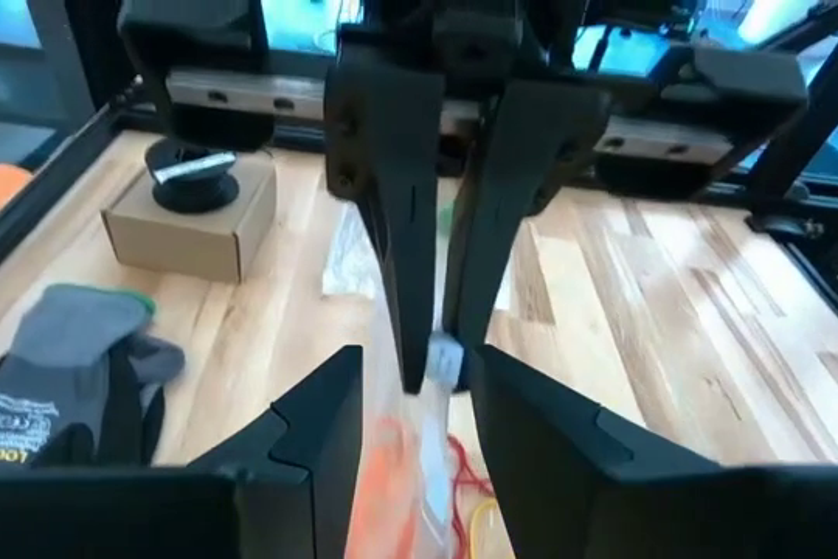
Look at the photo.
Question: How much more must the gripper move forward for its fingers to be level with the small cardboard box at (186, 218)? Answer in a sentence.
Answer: Only counting the approach direction, the small cardboard box at (186, 218) is forward of the fingertip plane by 279 millimeters.

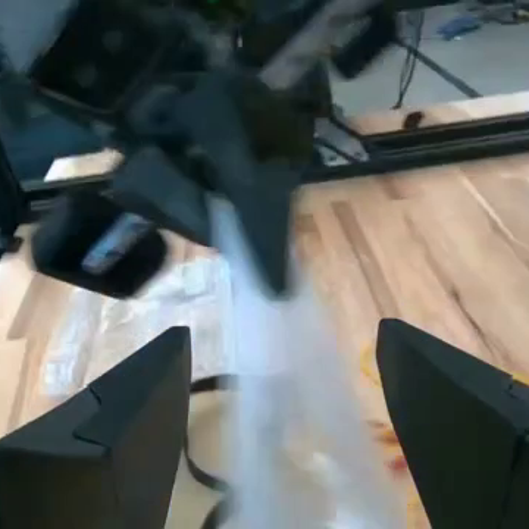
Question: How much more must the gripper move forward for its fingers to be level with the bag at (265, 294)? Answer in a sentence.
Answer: Only counting the approach direction, the bag at (265, 294) is forward of the fingertip plane by 49 millimeters.

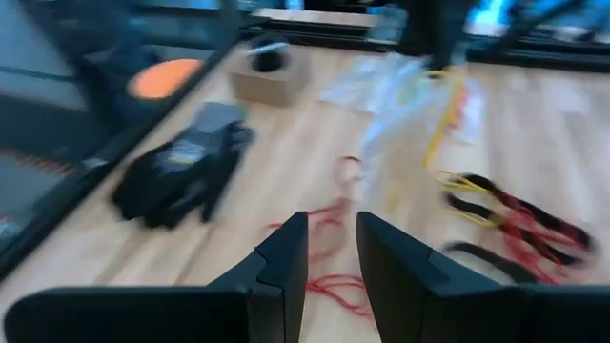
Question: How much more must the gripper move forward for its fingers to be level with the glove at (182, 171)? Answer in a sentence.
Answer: Only counting the approach direction, the glove at (182, 171) is forward of the fingertip plane by 285 millimeters.

